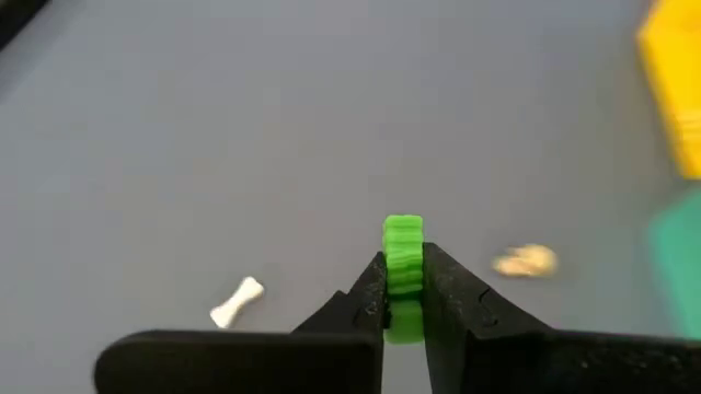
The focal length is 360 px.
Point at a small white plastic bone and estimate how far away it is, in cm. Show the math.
Location: (249, 290)
Endpoints: (215, 323), (256, 283)
Size in the image = sqrt((256 - 215)**2 + (323 - 283)**2) = 57 px
True size ~ 2.4 cm
Distance from the camera = focal length * true size / size in the image = 360 * 2.4 / 57 = 15.2 cm
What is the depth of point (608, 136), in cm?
21.5
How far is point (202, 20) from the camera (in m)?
0.243
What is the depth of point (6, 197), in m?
0.178
